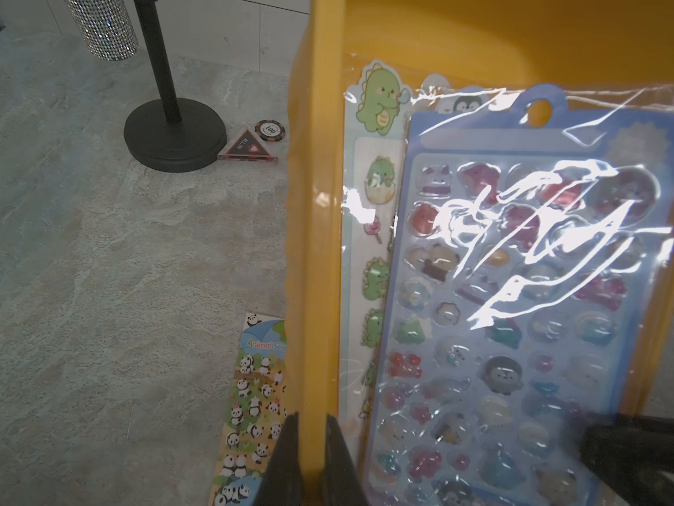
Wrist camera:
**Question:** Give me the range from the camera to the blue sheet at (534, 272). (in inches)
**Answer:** 4.8

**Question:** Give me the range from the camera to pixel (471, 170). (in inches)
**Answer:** 4.7

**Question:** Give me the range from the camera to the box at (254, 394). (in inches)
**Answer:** 8.1

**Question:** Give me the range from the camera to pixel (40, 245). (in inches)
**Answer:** 8.9

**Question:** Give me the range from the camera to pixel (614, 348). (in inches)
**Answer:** 4.8

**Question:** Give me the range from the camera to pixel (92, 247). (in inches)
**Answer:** 9.3

